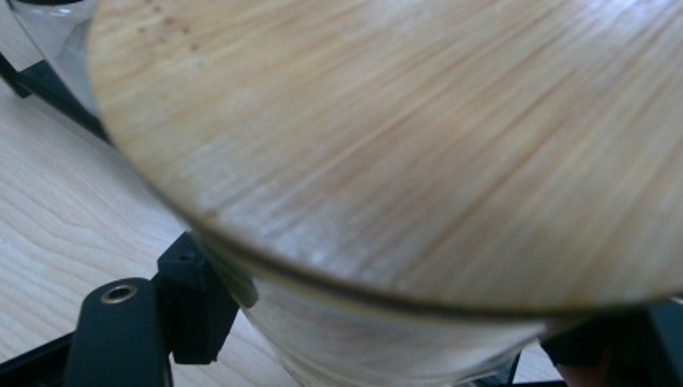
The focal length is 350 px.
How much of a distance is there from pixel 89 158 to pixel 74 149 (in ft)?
0.05

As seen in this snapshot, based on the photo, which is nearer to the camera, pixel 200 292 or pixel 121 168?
pixel 200 292

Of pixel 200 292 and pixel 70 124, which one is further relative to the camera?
pixel 70 124

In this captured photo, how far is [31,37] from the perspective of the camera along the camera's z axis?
0.20 meters

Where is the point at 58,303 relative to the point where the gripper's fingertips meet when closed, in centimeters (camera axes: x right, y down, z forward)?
(-16.8, 5.6, 8.3)

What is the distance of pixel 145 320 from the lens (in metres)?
0.06

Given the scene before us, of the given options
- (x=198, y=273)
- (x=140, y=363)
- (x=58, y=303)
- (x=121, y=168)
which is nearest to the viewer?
(x=140, y=363)

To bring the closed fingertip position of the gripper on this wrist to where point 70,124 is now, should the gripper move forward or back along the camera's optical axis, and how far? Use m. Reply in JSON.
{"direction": "forward", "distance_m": 0.147}

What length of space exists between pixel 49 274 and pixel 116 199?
0.06 metres

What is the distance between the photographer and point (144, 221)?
22.7cm

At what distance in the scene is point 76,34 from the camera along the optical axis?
19.5 centimetres

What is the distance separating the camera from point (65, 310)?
0.20 metres

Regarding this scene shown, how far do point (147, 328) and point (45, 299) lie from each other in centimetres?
19.3

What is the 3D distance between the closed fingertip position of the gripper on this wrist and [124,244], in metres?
0.18

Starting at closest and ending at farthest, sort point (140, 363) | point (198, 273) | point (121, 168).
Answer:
point (140, 363) → point (198, 273) → point (121, 168)

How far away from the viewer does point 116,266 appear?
0.689ft

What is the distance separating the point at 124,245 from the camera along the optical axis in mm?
217

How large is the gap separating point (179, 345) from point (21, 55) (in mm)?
347

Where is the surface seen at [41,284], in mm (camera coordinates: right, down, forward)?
(-172, 53, 200)

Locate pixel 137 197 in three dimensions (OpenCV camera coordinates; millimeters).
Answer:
(-137, 3, 235)

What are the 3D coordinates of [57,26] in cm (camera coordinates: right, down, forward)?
(-15.3, -9.0, 18.8)

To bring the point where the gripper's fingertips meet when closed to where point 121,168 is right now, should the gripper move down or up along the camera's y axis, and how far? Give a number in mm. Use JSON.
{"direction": "up", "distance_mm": 24}

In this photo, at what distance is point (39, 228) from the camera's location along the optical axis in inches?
8.54

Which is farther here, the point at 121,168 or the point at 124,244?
the point at 121,168

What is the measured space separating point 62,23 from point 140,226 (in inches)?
4.75

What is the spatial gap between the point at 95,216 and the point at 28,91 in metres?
0.13

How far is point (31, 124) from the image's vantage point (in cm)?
25.6
